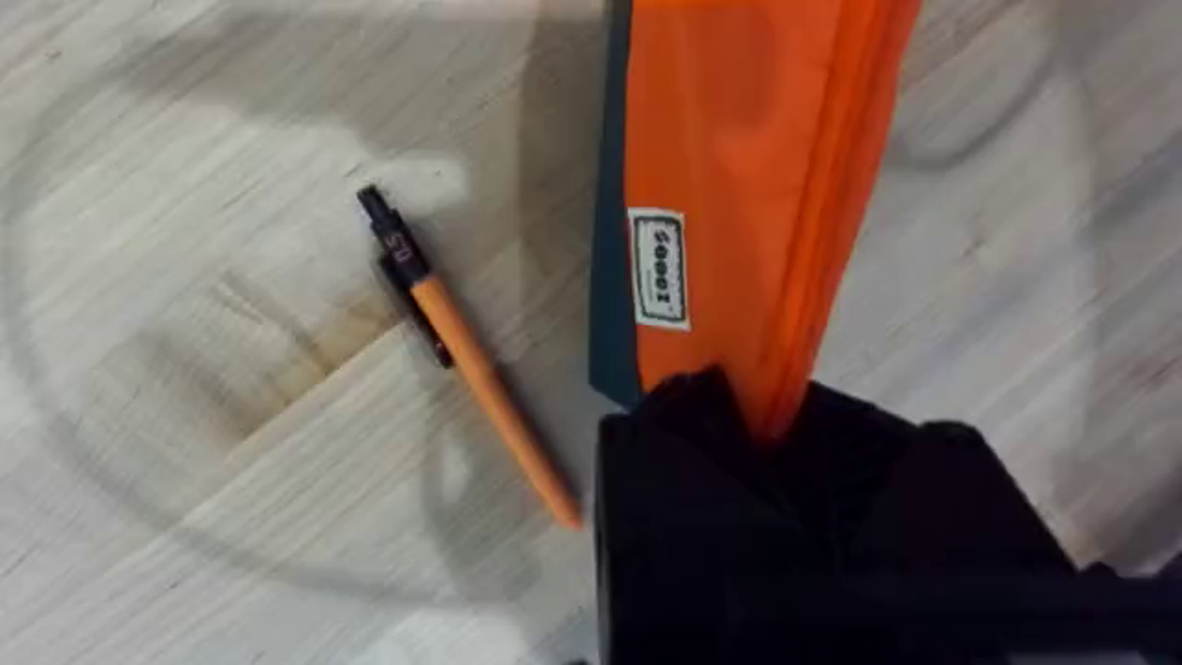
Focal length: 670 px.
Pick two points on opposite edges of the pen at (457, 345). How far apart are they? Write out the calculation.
Actual span ≈ 14.3 cm
Edge pixels: (360, 190), (571, 527)
Span in the image = sqrt((571 - 360)^2 + (527 - 190)^2) = 398 px
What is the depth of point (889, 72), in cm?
16.4
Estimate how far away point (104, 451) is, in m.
0.215
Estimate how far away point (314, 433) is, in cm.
23.1
